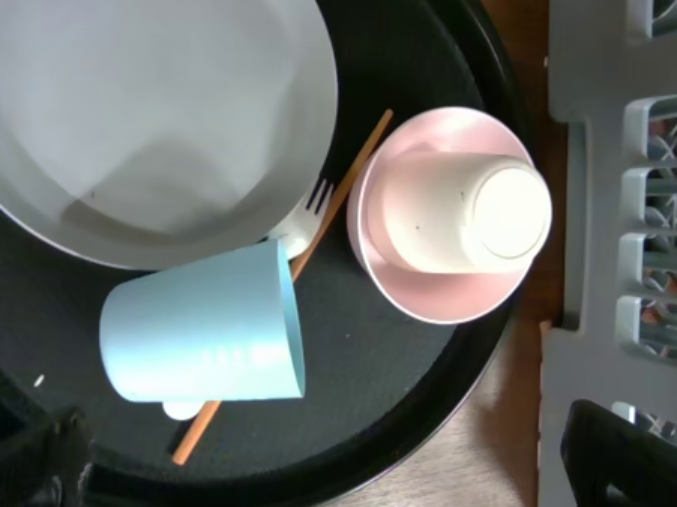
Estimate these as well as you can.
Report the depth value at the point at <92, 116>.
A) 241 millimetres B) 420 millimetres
A
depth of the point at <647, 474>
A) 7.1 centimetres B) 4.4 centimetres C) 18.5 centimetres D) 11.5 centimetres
A
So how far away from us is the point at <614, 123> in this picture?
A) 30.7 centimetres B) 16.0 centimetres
A
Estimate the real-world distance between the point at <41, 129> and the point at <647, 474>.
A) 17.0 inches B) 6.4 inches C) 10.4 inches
C
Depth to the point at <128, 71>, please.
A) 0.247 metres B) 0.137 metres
A
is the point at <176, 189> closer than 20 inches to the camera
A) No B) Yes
B
